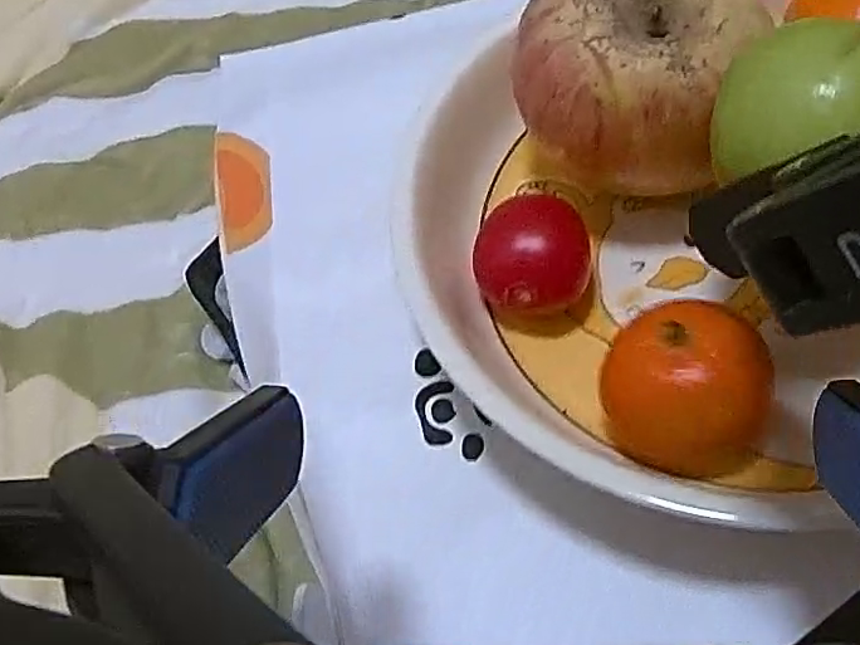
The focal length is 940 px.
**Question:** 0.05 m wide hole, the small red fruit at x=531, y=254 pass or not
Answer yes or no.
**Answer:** yes

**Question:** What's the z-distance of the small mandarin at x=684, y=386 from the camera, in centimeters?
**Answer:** Looks like 19.8 cm.

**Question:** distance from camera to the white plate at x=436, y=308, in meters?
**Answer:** Roughly 0.216 m from the viewpoint.

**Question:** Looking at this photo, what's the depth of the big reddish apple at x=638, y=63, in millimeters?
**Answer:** The depth is 228 mm.

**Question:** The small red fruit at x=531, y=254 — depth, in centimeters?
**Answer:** The camera is 23.3 cm from the small red fruit at x=531, y=254.

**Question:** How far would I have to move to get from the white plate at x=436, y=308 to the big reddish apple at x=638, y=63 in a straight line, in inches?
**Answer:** Straight line: 3.0 in.

